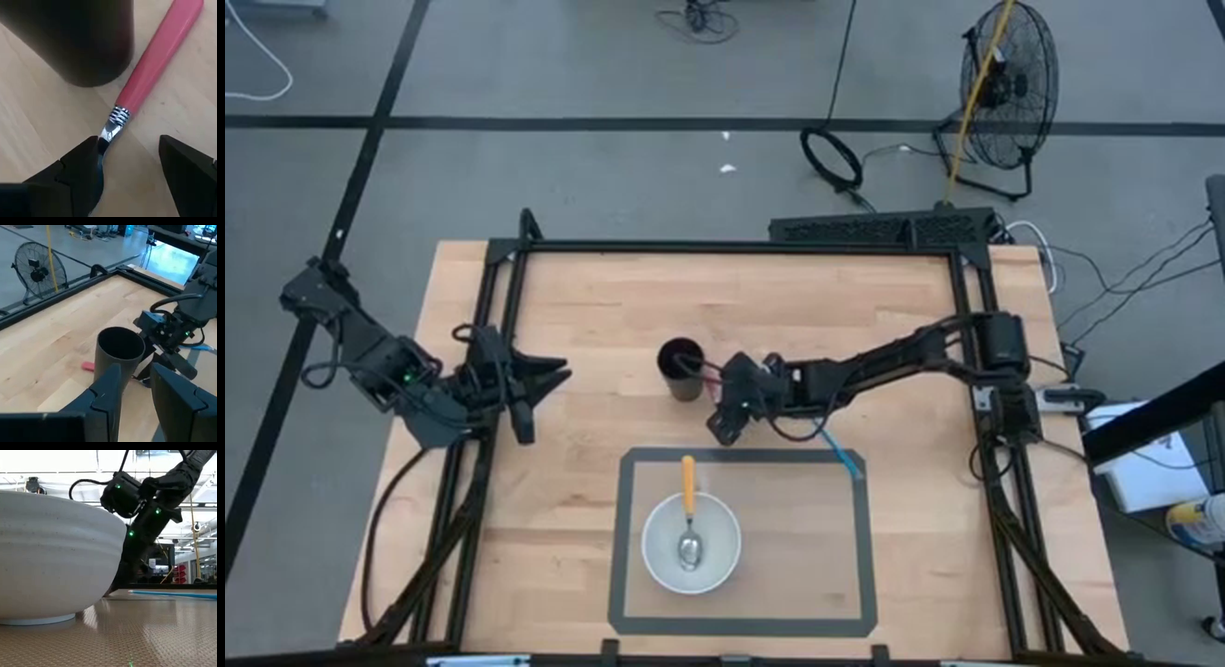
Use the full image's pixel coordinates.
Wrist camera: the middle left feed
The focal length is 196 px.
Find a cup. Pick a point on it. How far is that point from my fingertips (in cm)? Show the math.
Where the fingertips would meet: pixel (134, 369), depth: about 11.0 cm
Cup: pixel (119, 348), depth: about 35.2 cm
Forward = object depth - fingertip depth = 35.2 - 11.0 = 24.2 cm
Right of the fingertips: about -0.4 cm
Down from the fingertips: about 0.4 cm
Straight-line distance = sqrt(forward^2 + right^2 + down^2) = sqrt(24.2^2 + (-0.4)^2 + 0.4^2) = 24.2 cm
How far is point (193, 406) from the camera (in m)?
0.061
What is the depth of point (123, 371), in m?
0.302
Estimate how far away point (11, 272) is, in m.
2.478
